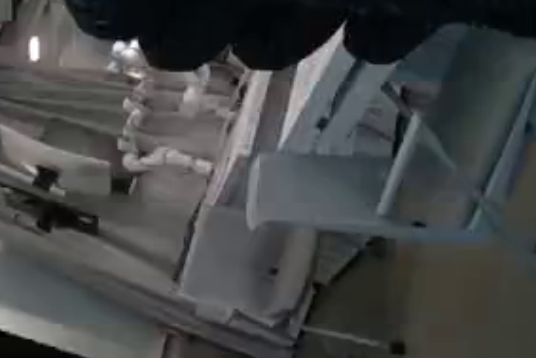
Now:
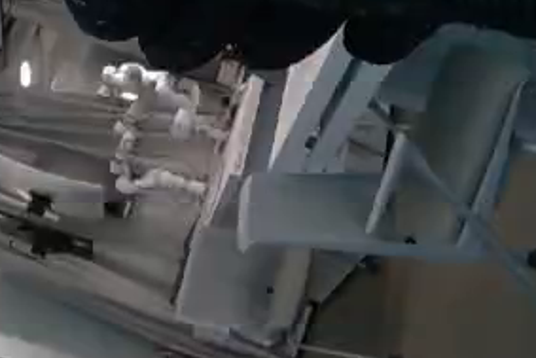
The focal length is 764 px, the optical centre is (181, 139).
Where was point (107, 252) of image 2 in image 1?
[111, 229]
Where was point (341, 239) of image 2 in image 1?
[351, 221]
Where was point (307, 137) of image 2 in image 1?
[319, 118]
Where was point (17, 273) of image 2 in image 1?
[22, 247]
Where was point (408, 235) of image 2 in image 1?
[417, 219]
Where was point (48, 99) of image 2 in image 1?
[56, 74]
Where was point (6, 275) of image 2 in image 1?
[11, 248]
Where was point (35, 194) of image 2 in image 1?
[41, 168]
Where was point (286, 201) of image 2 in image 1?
[296, 182]
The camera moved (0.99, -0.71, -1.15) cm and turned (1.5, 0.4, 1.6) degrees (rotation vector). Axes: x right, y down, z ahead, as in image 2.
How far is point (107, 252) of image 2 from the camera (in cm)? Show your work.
In image 1: (111, 229)
Lens distortion: small
Without the rotation = (111, 229) rotated by (-1.5, -0.4, -1.6) degrees = (108, 251)
Parallax in x = 108 - 107 = 1 px, too small to triangulate
Depth by eye ≈ 418.4 cm
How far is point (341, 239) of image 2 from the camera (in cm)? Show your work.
In image 1: (351, 221)
Lens distortion: small
Without the rotation = (351, 221) rotated by (-1.5, -0.4, -1.6) degrees = (348, 236)
Parallax in x = 348 - 341 = 7 px, too small to triangulate
Depth by eye ≈ 150.1 cm
